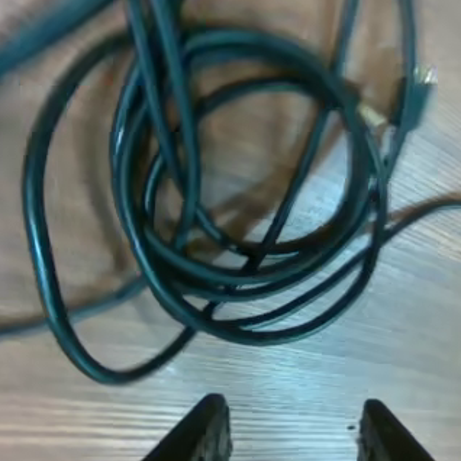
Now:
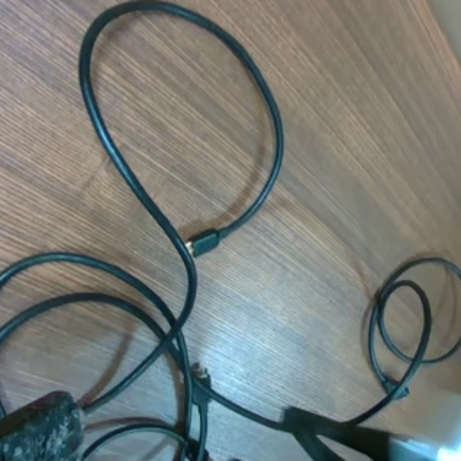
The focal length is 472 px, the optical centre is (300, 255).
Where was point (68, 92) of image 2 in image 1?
out of view
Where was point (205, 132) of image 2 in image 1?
out of view
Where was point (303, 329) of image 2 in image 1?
[451, 124]
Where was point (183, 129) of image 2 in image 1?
out of view
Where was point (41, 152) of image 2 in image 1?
out of view
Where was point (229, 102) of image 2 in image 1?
out of view
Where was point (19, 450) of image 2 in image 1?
on the gripper
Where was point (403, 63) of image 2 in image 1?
out of view
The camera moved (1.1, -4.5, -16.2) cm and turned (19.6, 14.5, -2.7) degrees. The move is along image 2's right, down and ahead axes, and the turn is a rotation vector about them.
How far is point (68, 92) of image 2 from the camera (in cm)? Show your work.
In image 1: out of view, so can't triangulate
Depth ~ 26.6 cm
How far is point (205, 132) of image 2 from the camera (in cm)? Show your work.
In image 1: out of view, so can't triangulate
Depth ~ 32.4 cm
